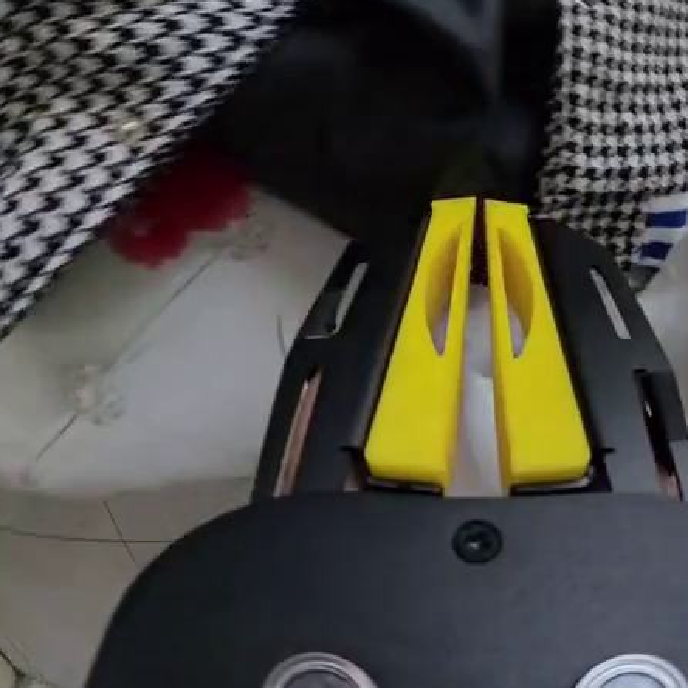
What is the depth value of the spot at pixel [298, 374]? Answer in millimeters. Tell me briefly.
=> About 85 millimeters from the camera.
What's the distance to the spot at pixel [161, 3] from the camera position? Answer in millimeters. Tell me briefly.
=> Around 119 millimeters.
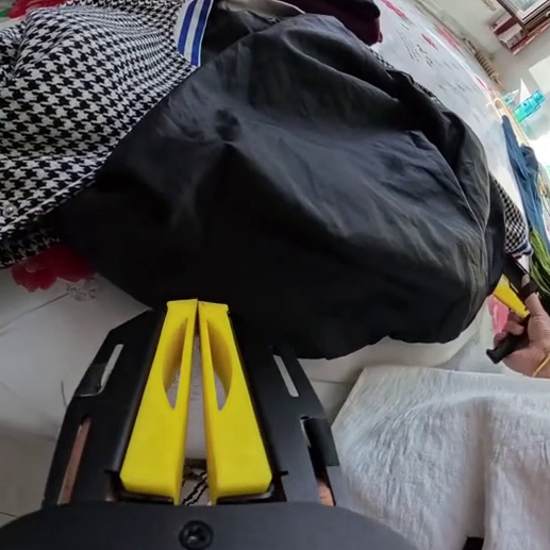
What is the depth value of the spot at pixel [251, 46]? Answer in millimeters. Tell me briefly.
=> About 259 millimeters from the camera.
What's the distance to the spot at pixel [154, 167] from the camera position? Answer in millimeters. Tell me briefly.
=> Around 167 millimeters.
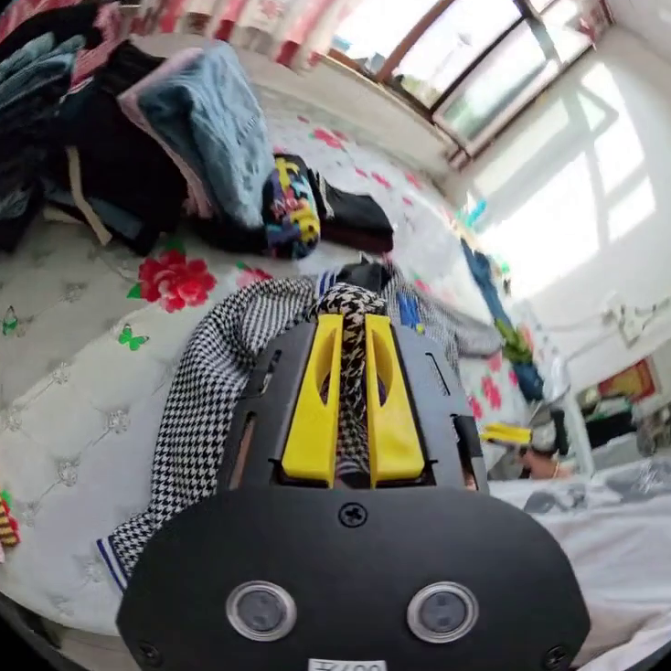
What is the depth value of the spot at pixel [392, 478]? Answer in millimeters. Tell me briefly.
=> About 63 millimeters from the camera.
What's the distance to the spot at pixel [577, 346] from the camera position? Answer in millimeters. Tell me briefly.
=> Around 1271 millimeters.
